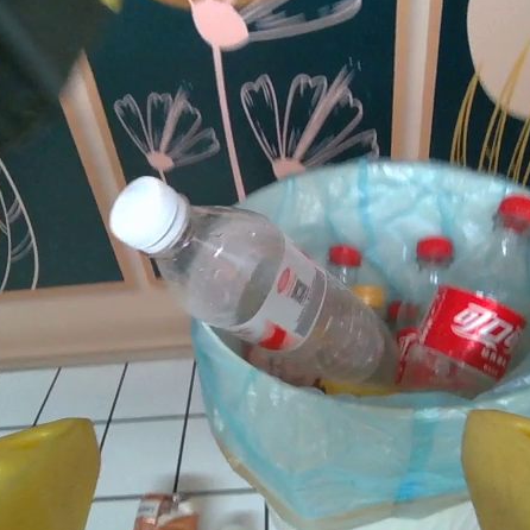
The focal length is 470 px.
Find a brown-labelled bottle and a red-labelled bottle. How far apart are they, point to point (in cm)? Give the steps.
Brown-labelled bottle: at (163, 521), depth ≈ 42.2 cm
Red-labelled bottle: at (469, 327), depth ≈ 30.6 cm
Difference in the image plane ≈ 29.6 cm
Depth difference = 42.2 - 30.6 = 11.6 cm
Total distance = sqrt(difference in the image plane^2 + depth difference^2) = sqrt(29.6^2 + 11.6^2) = 31.8 cm
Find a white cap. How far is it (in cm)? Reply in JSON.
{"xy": [149, 215], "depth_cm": 20.0}
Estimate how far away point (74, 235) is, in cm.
59.4
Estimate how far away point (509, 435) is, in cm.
7.7
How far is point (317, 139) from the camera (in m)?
0.521
